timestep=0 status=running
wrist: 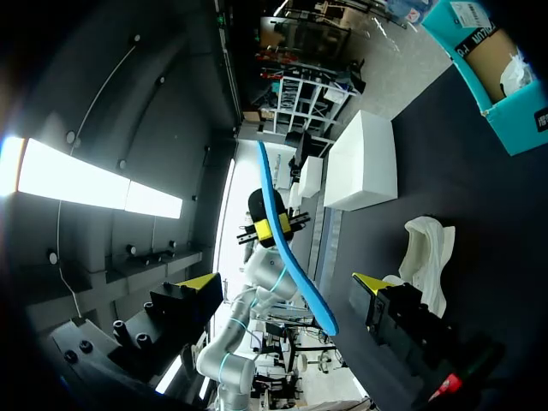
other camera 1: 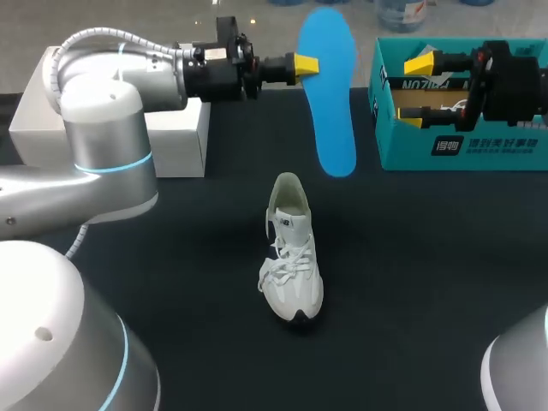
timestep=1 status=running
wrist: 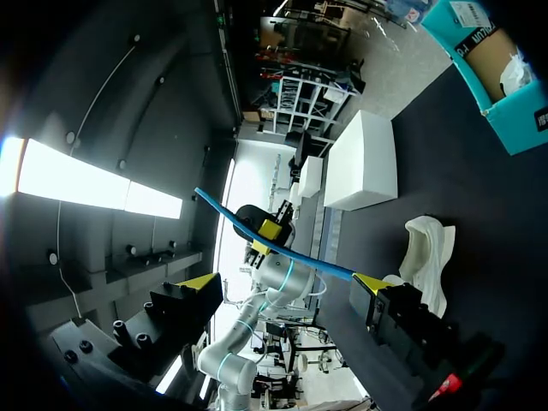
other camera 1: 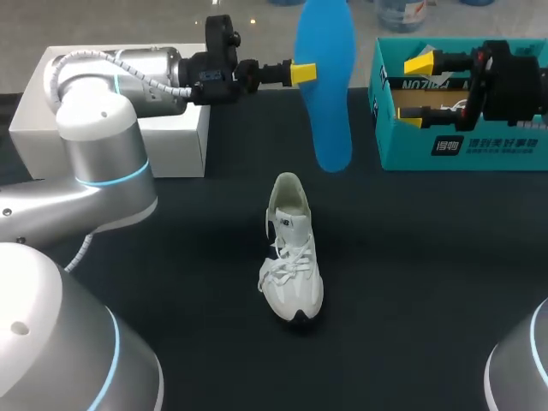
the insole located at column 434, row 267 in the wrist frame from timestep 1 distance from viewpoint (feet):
0.8
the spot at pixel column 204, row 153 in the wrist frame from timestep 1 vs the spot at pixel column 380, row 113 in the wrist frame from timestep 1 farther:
spot at pixel column 204, row 153 in the wrist frame from timestep 1
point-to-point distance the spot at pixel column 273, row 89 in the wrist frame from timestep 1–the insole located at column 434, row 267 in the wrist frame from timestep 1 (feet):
12.1
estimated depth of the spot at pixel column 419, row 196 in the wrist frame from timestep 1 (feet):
1.3
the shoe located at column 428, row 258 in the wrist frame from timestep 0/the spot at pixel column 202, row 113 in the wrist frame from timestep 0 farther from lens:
spot at pixel column 202, row 113 in the wrist frame from timestep 0
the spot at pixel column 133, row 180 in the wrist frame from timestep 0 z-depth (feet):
4.0
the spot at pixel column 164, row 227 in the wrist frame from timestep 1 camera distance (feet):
10.4
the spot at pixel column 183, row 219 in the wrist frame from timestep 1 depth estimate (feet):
13.4
